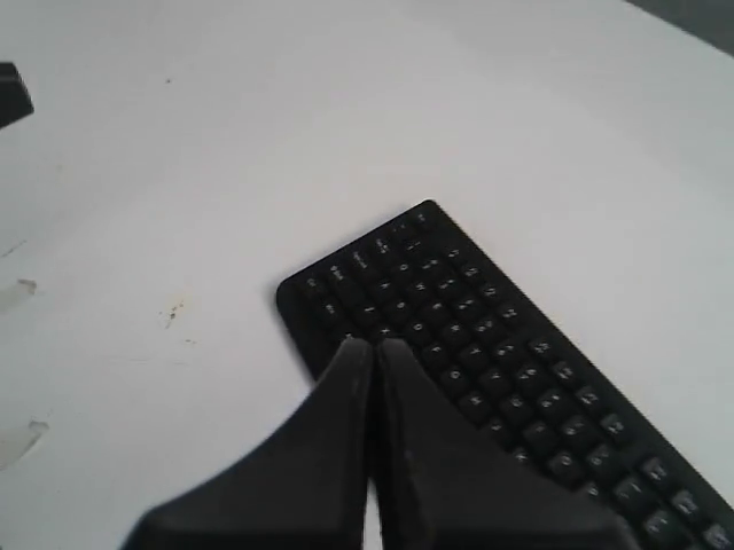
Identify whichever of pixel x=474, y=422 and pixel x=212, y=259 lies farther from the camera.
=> pixel x=212, y=259
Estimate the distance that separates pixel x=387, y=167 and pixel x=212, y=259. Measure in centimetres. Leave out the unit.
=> 15.9
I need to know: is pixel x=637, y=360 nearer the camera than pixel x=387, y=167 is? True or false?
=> True
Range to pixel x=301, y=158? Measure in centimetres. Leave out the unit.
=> 47.8
